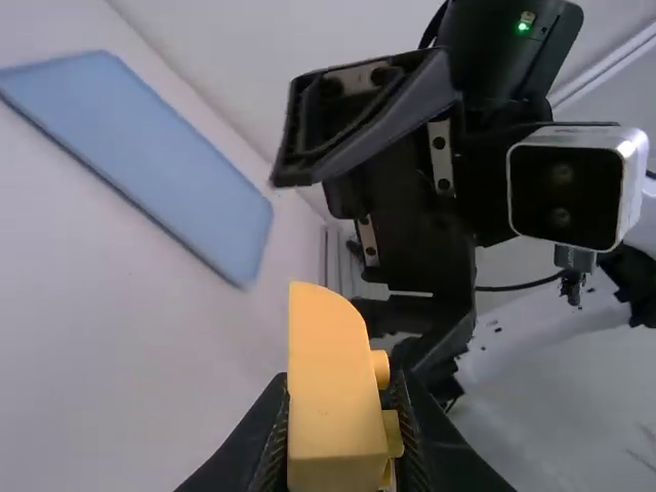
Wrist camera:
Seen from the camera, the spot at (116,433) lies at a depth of 32 centimetres.
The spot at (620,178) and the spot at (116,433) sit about 38 centimetres from each other.
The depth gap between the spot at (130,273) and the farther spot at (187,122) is 27 centimetres.
